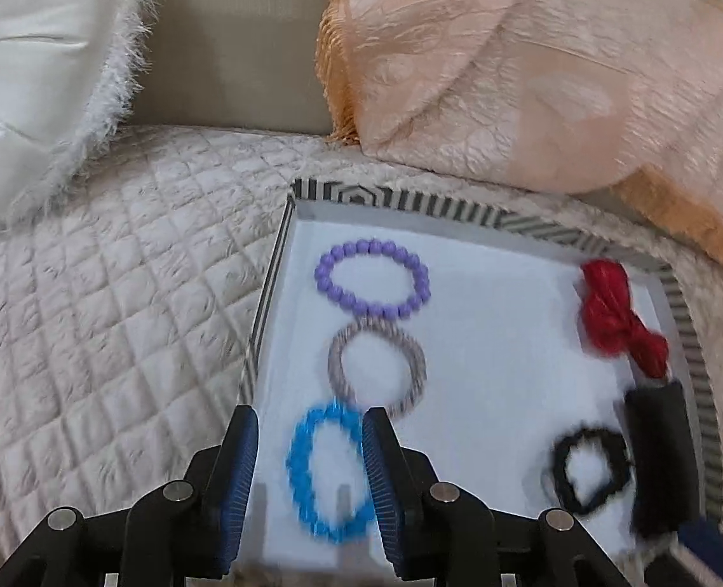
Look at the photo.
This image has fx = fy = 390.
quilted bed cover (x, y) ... 71,317
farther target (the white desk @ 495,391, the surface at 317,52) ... White desk not found
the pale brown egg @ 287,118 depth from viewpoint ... Not in this picture
